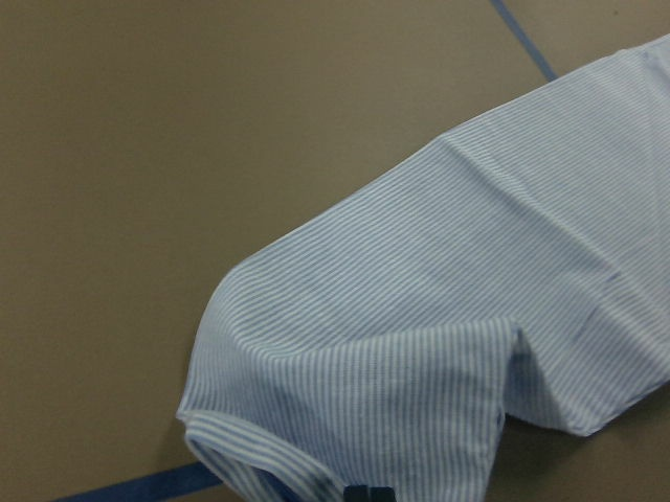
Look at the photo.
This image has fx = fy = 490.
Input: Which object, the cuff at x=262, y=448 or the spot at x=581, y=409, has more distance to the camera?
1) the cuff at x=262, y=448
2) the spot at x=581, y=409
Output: 2
